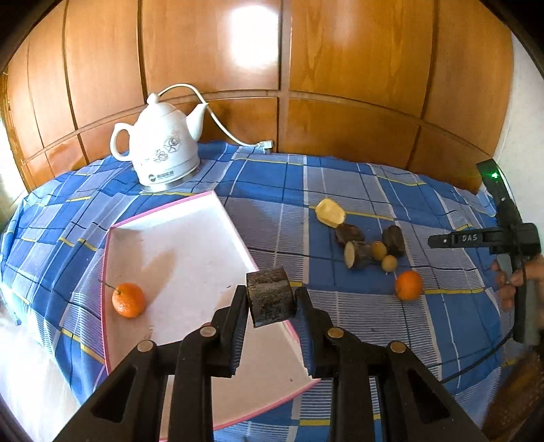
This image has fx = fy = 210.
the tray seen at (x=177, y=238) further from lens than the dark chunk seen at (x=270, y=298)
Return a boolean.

true

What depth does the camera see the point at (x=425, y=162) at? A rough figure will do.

47cm

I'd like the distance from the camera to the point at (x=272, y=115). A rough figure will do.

46cm

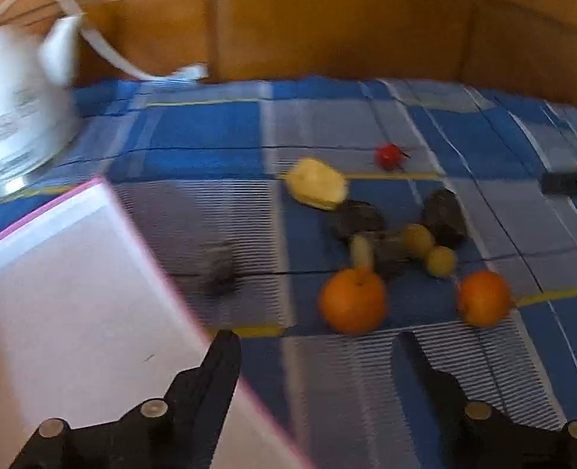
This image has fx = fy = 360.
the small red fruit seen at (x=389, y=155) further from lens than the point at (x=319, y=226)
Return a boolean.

true

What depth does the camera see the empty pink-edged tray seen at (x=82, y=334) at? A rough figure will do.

21cm

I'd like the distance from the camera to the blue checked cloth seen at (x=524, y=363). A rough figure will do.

20cm

